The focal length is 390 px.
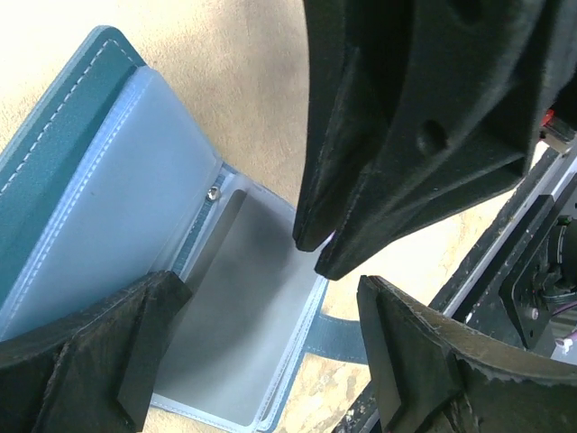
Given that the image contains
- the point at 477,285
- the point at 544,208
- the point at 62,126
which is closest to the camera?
the point at 62,126

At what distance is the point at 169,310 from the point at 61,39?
10.4 centimetres

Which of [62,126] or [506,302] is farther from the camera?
[506,302]

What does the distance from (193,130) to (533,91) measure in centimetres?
10.0

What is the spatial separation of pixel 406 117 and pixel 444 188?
3.3 centimetres

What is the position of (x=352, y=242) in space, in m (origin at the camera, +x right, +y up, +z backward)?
(0.022, -0.009, -0.131)

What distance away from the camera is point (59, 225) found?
0.097m

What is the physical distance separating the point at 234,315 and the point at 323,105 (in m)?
0.094

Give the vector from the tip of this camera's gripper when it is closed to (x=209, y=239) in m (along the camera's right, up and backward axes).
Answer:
(-0.023, 0.016, -0.010)

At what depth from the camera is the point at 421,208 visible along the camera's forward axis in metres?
0.139

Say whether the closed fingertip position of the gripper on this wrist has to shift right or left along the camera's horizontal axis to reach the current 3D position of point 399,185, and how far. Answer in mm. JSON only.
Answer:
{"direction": "right", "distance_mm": 39}

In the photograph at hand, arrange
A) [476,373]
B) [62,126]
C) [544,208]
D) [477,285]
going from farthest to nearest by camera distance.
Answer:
1. [544,208]
2. [477,285]
3. [62,126]
4. [476,373]

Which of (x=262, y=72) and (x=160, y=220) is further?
(x=262, y=72)

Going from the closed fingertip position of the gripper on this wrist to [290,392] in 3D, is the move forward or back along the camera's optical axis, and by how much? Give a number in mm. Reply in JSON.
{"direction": "forward", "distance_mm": 50}

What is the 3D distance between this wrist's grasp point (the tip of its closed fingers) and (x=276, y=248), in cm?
2.9

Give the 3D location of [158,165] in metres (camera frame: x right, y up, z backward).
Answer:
(-0.042, 0.016, -0.124)

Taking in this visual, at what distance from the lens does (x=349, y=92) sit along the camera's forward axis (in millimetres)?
106

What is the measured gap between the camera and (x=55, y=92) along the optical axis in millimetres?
93

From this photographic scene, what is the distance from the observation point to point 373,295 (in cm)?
12.4

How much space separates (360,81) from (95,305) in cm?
9.4

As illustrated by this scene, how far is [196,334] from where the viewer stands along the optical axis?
0.155 metres

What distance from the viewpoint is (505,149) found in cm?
10.5

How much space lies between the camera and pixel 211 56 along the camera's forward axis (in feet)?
0.555

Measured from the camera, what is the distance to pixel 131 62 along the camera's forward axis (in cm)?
10.7

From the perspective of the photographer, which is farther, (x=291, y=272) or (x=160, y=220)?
(x=291, y=272)

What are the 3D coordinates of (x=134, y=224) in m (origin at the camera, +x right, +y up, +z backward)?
(-0.049, -0.002, -0.124)

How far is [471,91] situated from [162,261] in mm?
116
